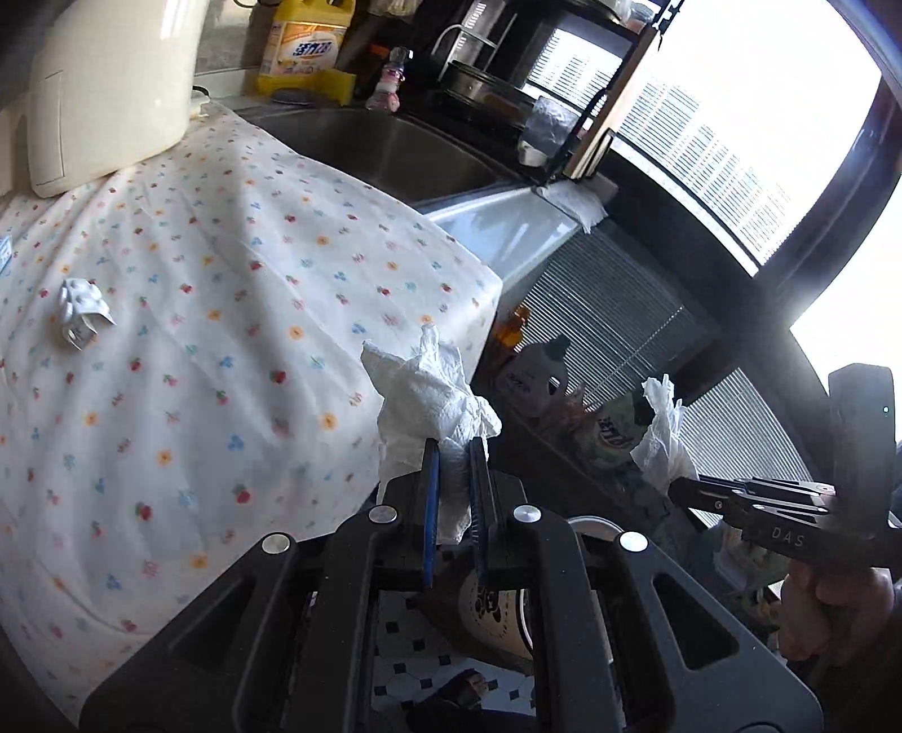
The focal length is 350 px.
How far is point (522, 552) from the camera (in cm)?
6.7
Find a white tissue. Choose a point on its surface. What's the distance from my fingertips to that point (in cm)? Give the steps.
Where the fingertips would meet: pixel (449, 451), depth ≈ 13.1 cm
White tissue: pixel (430, 400), depth ≈ 11.9 cm
Ahead = object depth − fingertip depth = 11.9 − 13.1 = -1.2 cm
Right of the fingertips ≈ -0.7 cm
Down from the fingertips ≈ -2.1 cm
Total distance = √(ahead² + right² + down²) = √((-1.2)² + (-0.7)² + (-2.1)²) = 2.5 cm
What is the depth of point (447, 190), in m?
0.51
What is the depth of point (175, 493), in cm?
9.8
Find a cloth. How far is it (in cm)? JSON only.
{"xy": [214, 421], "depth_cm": 12.3}
